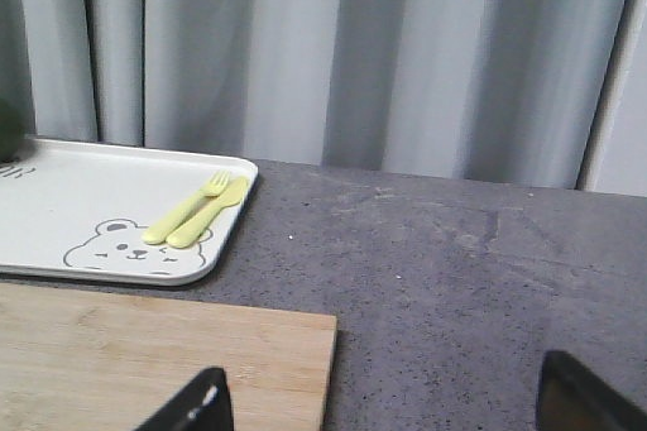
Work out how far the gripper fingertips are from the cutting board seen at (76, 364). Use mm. 340 millimetres
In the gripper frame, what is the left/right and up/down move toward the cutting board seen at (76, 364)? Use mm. 194 millimetres left / 143 millimetres down
